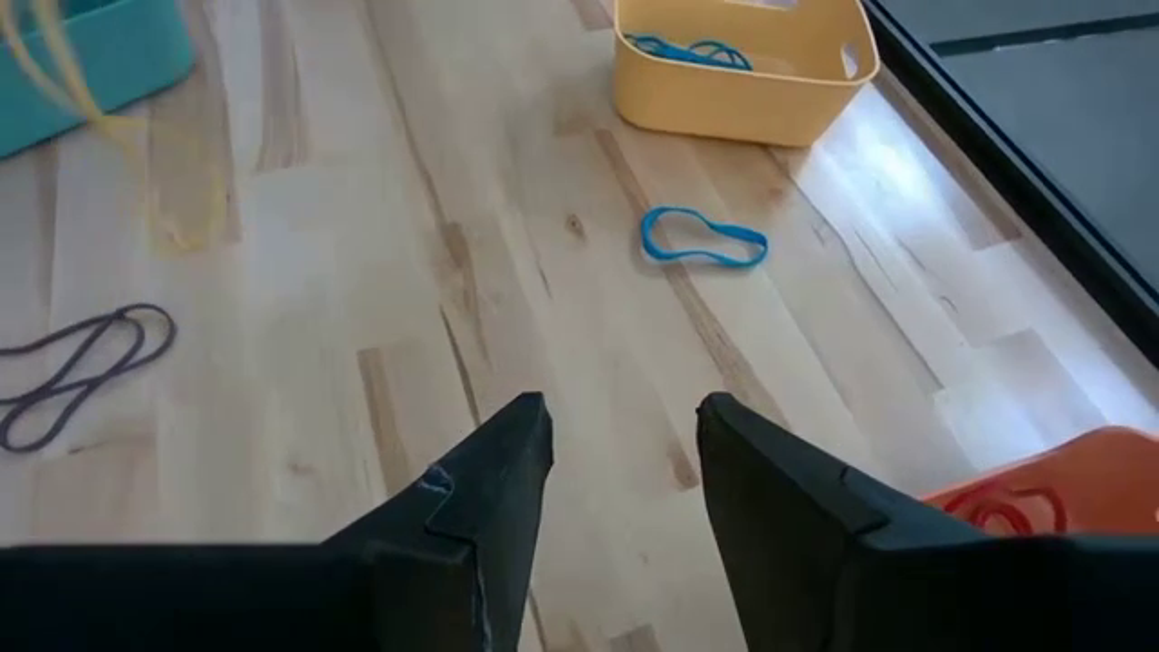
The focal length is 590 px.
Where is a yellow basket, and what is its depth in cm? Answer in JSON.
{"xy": [774, 105], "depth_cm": 34.1}
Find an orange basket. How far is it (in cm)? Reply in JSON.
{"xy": [1083, 488], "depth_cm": 25.1}
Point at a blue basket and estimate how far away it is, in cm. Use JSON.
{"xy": [127, 33], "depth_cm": 31.1}
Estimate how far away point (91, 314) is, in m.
0.277
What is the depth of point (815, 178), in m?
0.368
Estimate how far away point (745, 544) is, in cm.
8.5
